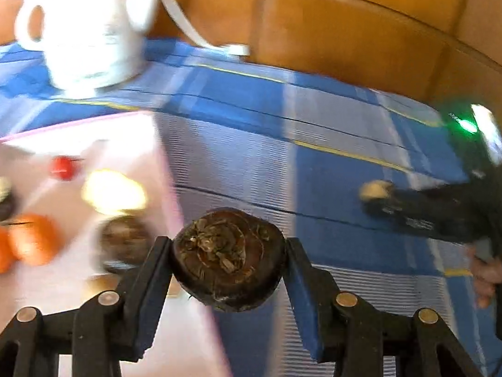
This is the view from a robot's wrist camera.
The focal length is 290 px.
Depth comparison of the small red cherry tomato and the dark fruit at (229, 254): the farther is the small red cherry tomato.
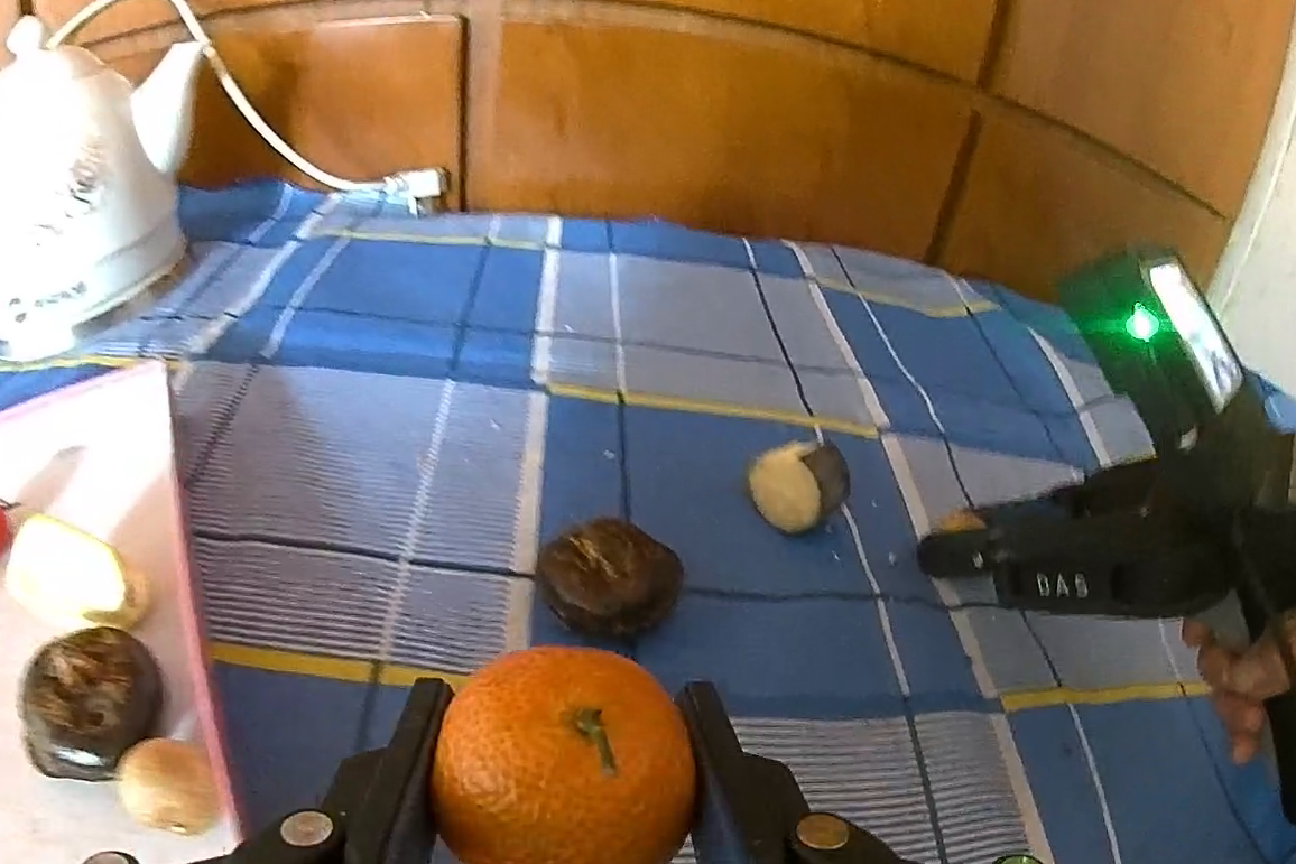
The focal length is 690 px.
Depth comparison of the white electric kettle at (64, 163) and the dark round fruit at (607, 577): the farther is the white electric kettle.
